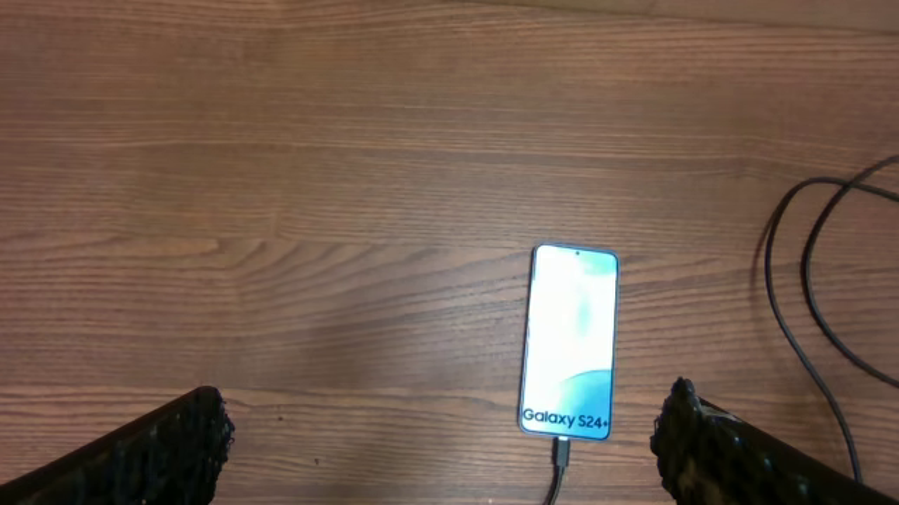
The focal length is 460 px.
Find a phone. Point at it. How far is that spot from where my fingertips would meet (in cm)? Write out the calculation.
Where the fingertips would meet: pixel (445, 414), depth ~ 9.5 cm
Phone: pixel (572, 303), depth ~ 39.1 cm
Forward = object depth - fingertip depth = 39.1 - 9.5 = 29.6 cm
Right of the fingertips ~ 10.5 cm
Down from the fingertips ~ 1.0 cm
Distance = sqrt(forward**2 + right**2 + down**2) = sqrt(29.6**2 + 10.5**2 + 1.0**2) = 31.4 cm
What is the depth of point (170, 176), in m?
0.399
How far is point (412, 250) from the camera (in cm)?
40.0
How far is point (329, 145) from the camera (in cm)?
41.5
